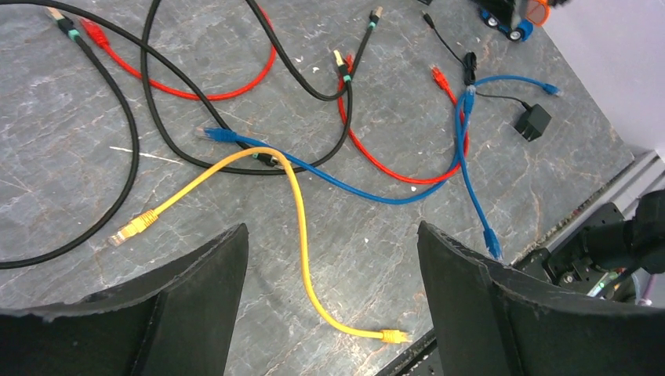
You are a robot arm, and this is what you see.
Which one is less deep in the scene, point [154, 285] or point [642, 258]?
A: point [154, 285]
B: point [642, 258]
A
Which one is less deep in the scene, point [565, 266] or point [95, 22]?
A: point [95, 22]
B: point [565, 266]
A
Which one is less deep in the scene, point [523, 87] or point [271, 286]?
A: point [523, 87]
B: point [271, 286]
B
